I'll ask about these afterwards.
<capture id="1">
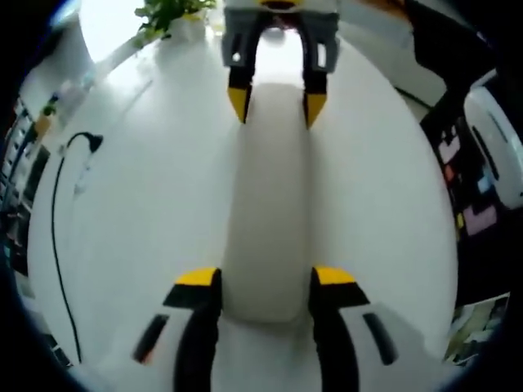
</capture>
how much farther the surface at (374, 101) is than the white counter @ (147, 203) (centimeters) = 7.4
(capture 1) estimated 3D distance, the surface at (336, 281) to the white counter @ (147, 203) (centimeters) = 17.6
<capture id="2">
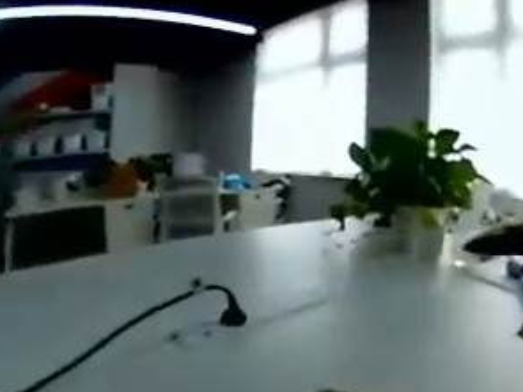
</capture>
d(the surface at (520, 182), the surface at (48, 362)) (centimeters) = 264.9
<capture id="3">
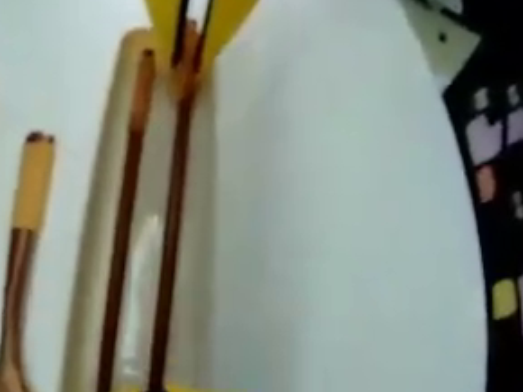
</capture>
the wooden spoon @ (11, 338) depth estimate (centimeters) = 11.6
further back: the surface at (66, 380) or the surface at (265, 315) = surface at (265, 315)
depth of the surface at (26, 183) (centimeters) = 14.5
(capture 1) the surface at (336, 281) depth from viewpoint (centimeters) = 8.2
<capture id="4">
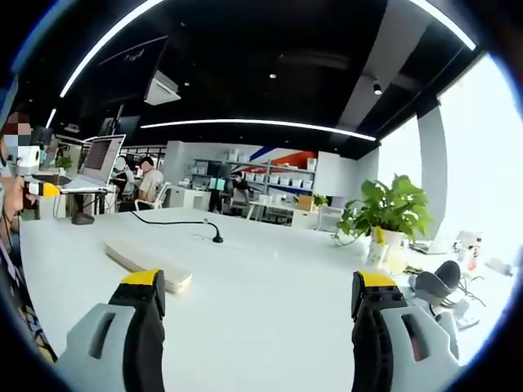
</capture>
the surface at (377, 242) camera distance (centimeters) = 50.1
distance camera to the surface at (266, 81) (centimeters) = 258.7
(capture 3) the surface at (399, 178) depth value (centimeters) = 22.0
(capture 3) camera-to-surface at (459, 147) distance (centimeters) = 25.8
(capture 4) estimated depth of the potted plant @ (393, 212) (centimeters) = 51.9
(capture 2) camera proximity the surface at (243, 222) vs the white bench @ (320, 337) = white bench @ (320, 337)
